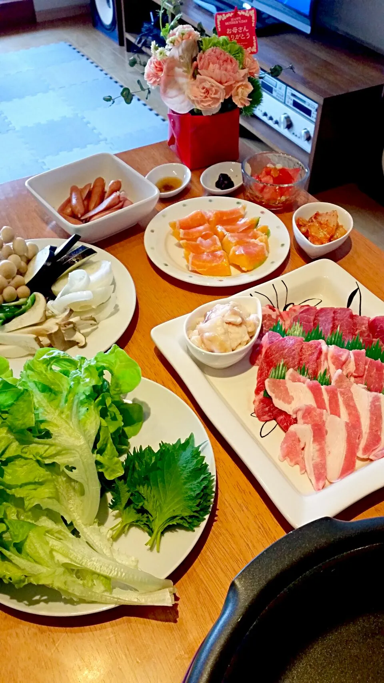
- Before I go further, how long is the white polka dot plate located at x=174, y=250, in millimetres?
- Approximately 204 mm
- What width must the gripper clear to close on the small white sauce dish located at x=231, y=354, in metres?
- Approximately 0.100 m
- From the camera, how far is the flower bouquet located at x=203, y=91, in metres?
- Approximately 0.920 m
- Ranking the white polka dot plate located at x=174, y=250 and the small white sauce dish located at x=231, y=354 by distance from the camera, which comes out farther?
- The white polka dot plate
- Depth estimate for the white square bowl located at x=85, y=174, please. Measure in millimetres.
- Approximately 992 mm
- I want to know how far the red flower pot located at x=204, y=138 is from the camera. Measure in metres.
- Approximately 1.009 m
